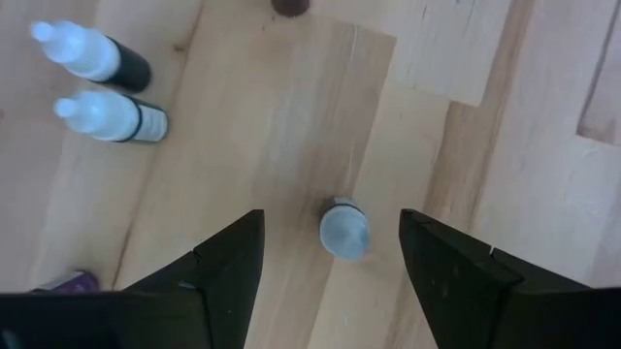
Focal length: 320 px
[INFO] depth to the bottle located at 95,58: 11 cm
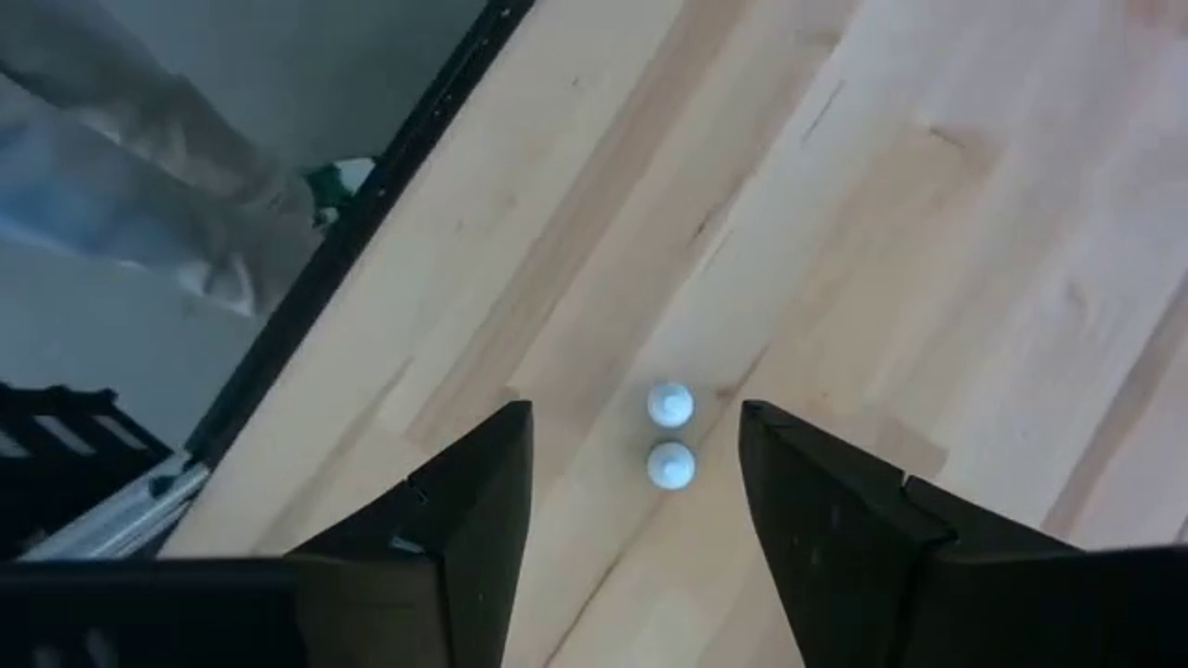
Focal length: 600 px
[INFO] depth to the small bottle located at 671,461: 23 cm
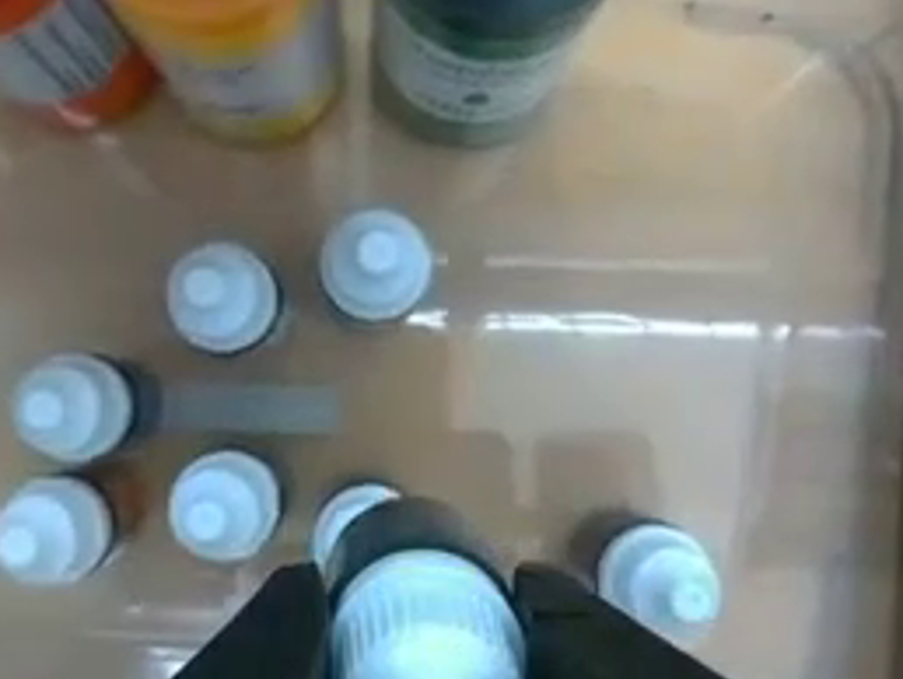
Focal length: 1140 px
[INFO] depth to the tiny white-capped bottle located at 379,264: 17 cm
